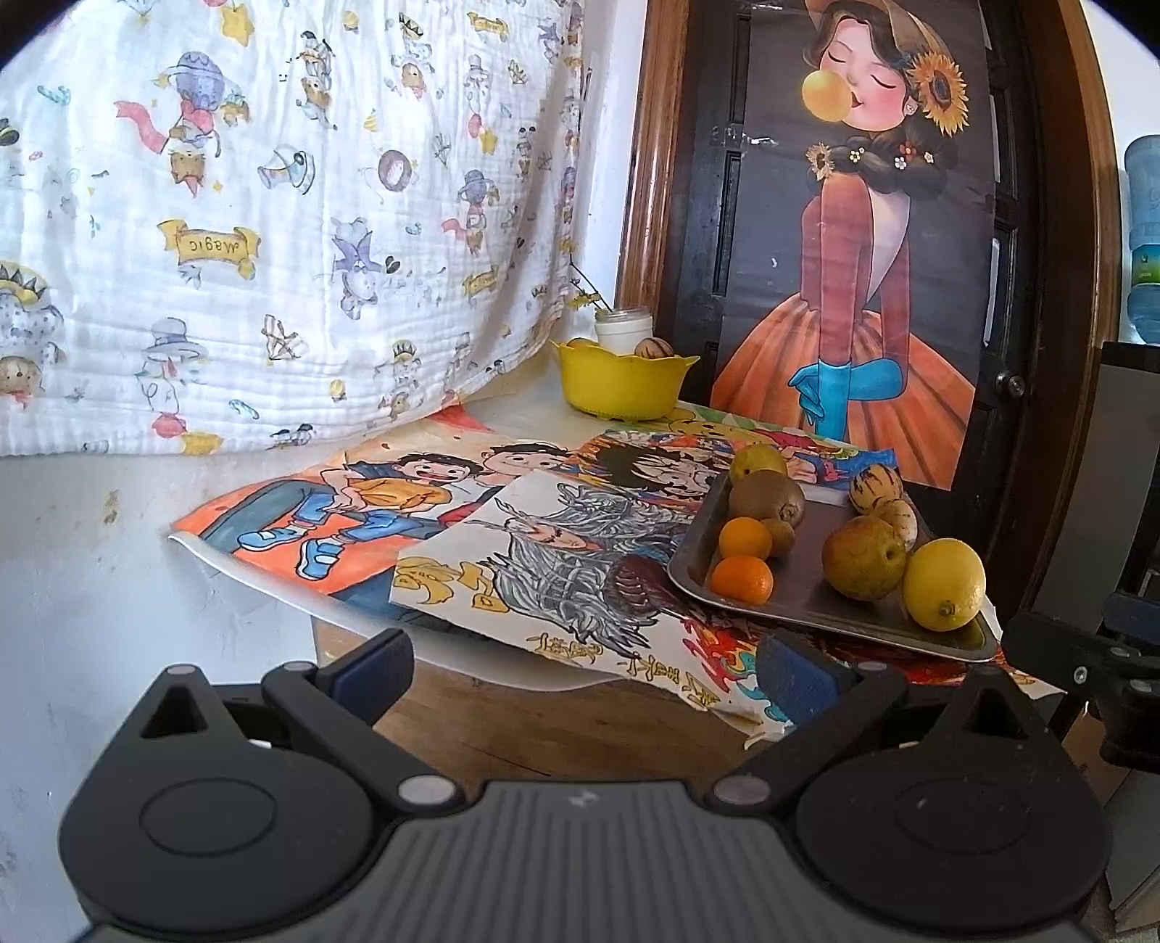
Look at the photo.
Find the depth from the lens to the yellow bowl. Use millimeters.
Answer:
698 millimetres
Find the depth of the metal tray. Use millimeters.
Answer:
320 millimetres
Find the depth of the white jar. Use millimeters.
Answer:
700 millimetres
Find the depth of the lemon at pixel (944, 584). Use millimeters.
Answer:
247 millimetres
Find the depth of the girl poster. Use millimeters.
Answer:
884 millimetres
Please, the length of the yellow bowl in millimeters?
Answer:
164 millimetres
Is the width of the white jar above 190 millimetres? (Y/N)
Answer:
N
